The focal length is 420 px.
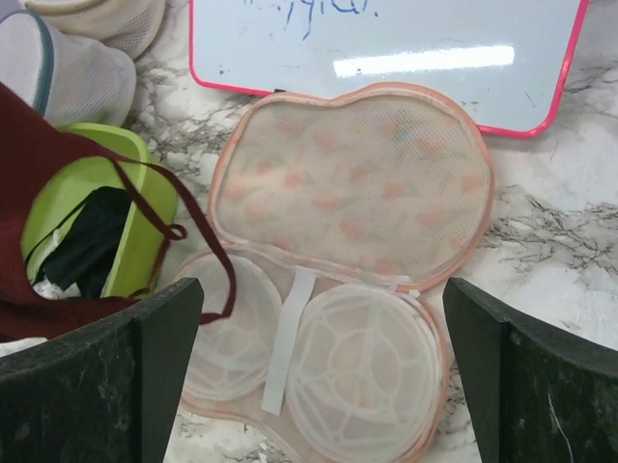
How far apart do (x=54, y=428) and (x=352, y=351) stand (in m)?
0.332

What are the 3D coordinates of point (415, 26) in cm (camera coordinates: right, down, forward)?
(9.7, -18.6, 37.3)

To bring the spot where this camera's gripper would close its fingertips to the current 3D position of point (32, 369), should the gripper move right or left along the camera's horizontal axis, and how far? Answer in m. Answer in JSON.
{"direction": "left", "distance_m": 0.050}

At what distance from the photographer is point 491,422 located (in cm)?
10.1

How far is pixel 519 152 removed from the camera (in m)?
0.371

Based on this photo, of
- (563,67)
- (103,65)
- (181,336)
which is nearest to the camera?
(181,336)

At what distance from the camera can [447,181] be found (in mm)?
365

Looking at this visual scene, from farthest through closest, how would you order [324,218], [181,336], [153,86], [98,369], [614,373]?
[153,86] > [324,218] > [181,336] > [98,369] > [614,373]

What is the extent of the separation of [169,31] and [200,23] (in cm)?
16.5

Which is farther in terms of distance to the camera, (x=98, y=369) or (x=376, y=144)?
(x=376, y=144)

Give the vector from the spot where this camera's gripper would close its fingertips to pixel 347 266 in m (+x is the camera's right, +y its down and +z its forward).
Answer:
(0.034, 0.015, 0.262)

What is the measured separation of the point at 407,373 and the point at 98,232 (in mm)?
393

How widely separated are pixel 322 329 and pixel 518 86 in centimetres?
27.5

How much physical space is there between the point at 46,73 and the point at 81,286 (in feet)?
0.806

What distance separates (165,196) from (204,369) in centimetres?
20.4

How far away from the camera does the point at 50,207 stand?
627 millimetres

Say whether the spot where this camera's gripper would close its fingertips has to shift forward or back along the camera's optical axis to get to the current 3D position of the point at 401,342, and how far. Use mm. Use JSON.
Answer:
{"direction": "forward", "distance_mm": 209}

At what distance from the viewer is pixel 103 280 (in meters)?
0.490

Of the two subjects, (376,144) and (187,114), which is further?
(187,114)

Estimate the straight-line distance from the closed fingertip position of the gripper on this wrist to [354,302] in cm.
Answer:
23.9

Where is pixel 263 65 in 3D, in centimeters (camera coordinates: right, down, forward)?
(-5.0, -18.5, 47.1)

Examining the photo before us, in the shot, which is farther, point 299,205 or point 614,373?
point 299,205

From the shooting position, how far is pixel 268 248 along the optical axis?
455 millimetres

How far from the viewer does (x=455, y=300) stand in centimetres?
13.3

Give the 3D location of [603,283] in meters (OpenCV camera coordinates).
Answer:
(0.235, 0.041, 0.316)

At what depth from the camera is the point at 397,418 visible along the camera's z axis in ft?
1.142

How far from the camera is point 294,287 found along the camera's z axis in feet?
1.351
